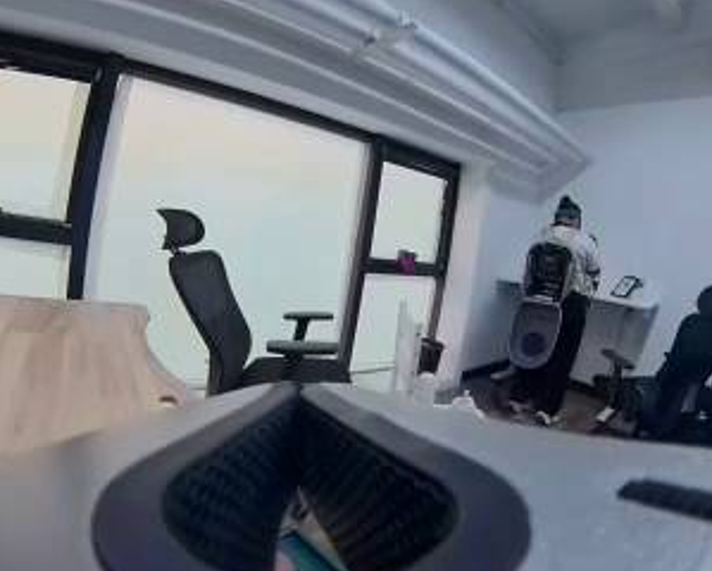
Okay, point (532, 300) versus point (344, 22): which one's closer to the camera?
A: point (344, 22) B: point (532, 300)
A
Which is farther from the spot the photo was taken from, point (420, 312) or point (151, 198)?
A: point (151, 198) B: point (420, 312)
B
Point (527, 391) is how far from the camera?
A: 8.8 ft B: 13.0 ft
A
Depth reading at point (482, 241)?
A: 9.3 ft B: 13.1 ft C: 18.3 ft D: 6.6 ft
A
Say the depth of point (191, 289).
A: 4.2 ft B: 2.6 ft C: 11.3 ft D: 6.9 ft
A
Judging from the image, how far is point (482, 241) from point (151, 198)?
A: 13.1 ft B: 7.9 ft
B
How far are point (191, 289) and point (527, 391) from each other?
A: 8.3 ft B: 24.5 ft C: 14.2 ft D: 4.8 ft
A
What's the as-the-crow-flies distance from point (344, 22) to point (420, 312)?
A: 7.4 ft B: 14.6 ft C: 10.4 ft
A
